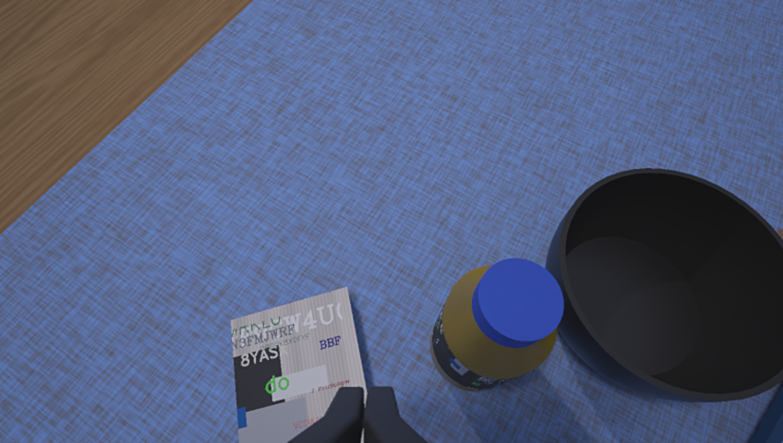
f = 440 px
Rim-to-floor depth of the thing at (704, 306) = 5.2 cm
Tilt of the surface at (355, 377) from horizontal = 13 degrees
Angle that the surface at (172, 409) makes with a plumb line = 90 degrees
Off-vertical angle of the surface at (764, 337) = 7 degrees
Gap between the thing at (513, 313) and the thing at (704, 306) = 1.3 cm
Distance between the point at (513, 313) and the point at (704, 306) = 16.4 cm
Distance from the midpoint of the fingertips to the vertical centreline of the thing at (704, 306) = 15.5 cm
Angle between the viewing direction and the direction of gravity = 26 degrees
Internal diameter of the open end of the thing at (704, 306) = 10.7 cm
